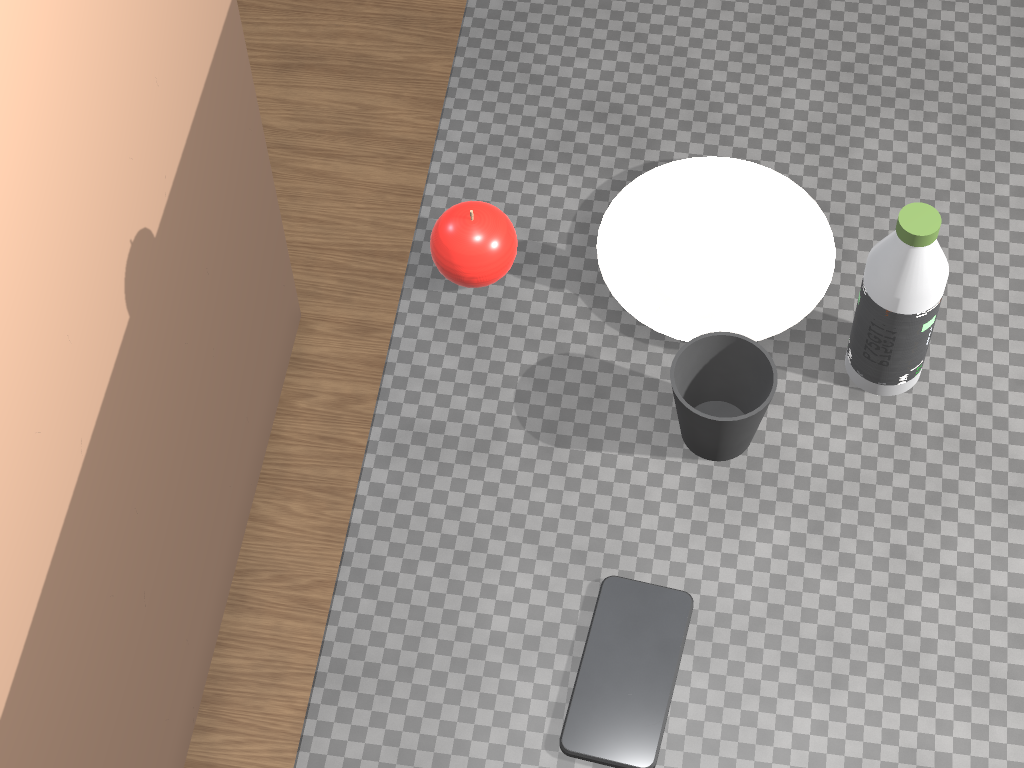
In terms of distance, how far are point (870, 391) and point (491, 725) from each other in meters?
0.400

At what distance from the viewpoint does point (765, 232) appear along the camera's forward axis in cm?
153.1

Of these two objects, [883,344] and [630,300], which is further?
[630,300]

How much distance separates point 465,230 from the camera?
57.66 inches

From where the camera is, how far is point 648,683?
1.308m

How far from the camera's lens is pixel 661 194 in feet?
5.074

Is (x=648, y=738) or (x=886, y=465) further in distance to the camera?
(x=886, y=465)

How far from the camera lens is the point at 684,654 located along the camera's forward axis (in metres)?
1.329

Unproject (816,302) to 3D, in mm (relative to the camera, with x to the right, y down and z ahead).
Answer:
(241, -65, 1475)

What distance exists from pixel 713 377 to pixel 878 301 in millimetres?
142

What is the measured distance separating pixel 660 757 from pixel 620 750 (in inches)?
1.14

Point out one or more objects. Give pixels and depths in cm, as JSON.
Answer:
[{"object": "bottle", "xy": [898, 304], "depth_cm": 134.6}, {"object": "phone", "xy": [627, 674], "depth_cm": 131.3}]

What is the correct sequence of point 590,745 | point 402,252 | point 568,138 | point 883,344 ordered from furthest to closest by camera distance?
point 402,252
point 568,138
point 883,344
point 590,745

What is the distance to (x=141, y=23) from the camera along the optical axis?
5.389 feet

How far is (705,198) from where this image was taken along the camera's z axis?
1.549 meters

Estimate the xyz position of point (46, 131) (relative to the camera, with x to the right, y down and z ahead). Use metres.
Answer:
(-0.361, -0.196, 1.444)

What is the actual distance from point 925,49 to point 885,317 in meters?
0.384

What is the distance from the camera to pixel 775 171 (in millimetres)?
1550
